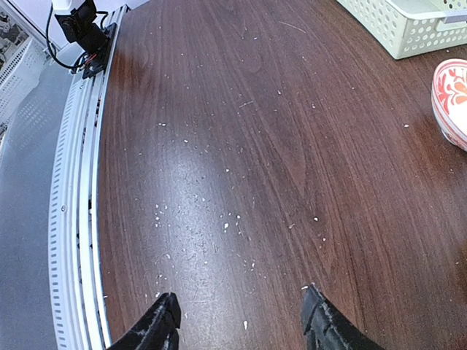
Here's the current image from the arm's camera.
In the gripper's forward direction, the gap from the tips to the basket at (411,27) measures one hundred ninety-two millimetres.
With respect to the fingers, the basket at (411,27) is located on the right.
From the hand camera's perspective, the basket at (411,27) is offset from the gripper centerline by one hundred sixty-one millimetres up.
